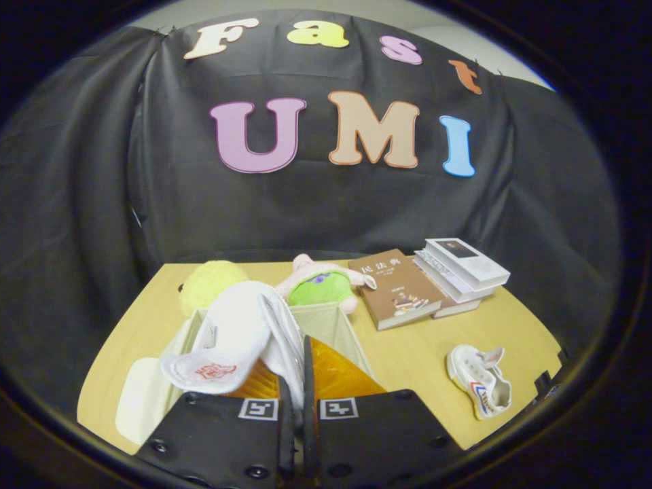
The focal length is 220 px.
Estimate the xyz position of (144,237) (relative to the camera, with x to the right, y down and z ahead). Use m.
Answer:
(-0.779, -0.045, 0.730)

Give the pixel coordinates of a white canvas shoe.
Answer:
(237,339)

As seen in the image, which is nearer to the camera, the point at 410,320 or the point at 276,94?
the point at 410,320

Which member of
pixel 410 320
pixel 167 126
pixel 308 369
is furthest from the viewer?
pixel 167 126

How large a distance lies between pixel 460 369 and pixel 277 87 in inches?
39.25

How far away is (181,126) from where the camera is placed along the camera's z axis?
22.15 inches

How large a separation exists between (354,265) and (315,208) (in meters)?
0.30

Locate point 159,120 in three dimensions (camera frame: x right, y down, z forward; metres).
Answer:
(-0.592, -0.548, 0.519)

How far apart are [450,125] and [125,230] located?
56.76 inches

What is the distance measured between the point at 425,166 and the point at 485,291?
0.58m

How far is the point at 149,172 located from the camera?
61.6 centimetres

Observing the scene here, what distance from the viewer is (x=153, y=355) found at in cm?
29.7

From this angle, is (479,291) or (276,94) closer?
(479,291)

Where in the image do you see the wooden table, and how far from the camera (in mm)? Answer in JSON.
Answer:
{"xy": [403, 353], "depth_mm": 380}

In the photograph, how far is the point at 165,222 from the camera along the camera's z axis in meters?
0.73

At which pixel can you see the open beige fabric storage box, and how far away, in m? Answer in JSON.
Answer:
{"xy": [335, 322], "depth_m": 0.286}

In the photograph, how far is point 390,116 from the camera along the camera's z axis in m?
0.67

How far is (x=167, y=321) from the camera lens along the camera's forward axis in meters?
0.40

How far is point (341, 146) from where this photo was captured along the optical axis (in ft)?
2.33

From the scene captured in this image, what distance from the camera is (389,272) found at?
0.59 m
